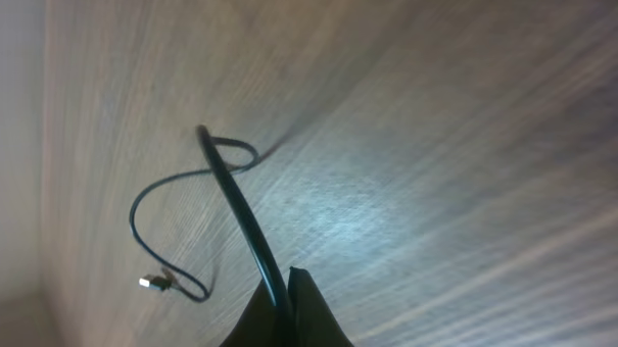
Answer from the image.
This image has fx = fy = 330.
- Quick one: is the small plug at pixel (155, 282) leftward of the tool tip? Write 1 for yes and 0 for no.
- 1
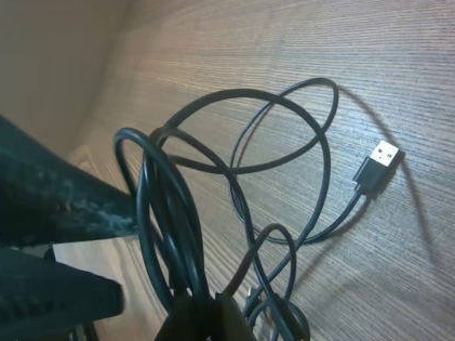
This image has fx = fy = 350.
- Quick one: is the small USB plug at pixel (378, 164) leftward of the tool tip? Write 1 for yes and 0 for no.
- 0
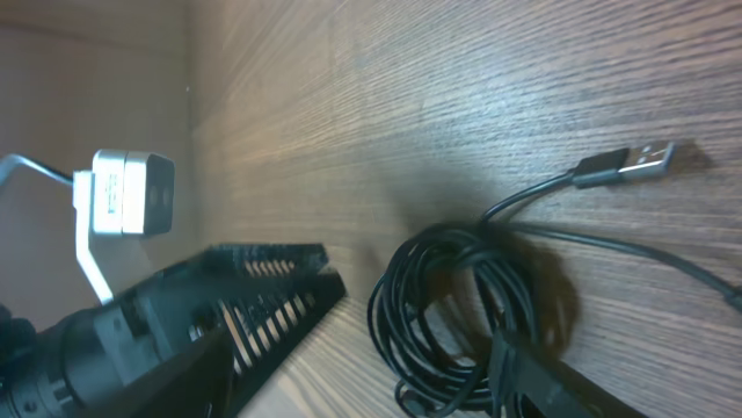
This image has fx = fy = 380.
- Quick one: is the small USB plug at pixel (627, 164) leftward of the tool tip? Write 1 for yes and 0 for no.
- 0
